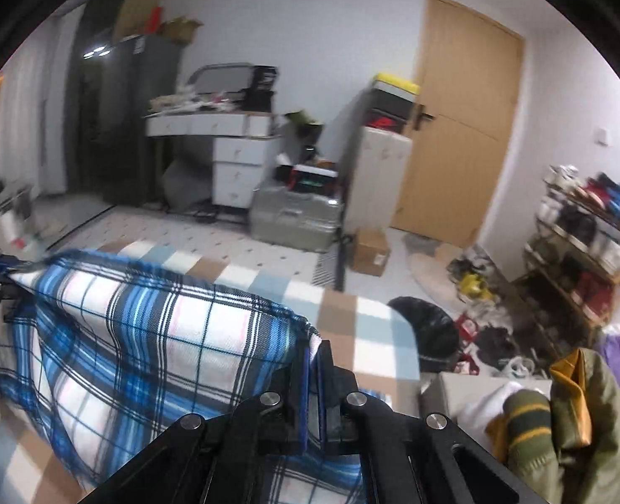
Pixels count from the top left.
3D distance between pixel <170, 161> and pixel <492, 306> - 243 centimetres
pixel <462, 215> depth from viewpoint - 186 centimetres
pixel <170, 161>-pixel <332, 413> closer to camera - Pixel <332, 413>
